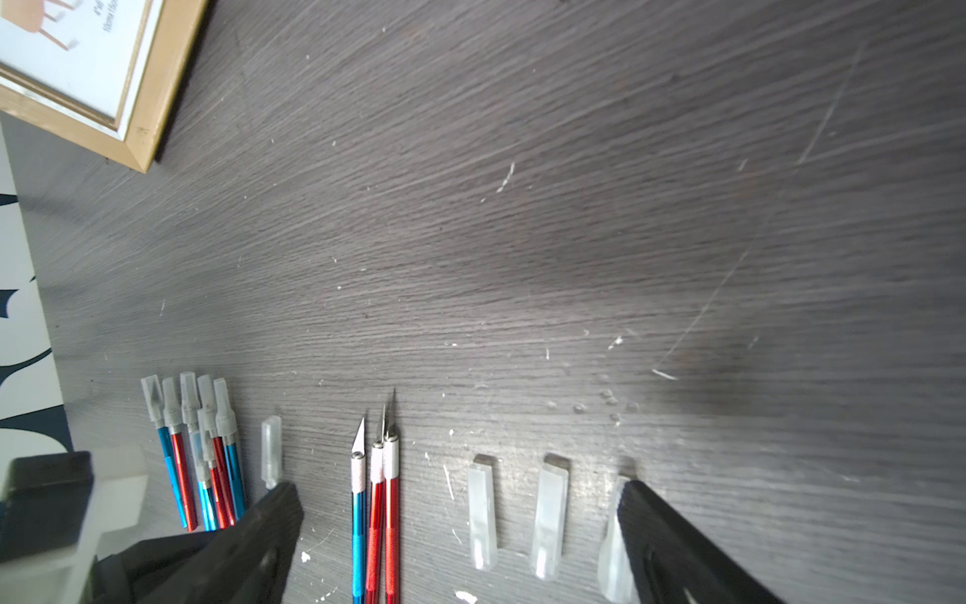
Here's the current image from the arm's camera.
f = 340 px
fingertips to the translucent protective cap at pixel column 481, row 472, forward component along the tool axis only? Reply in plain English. 45mm more.
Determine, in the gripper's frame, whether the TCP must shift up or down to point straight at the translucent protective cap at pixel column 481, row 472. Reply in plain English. The gripper should go down.
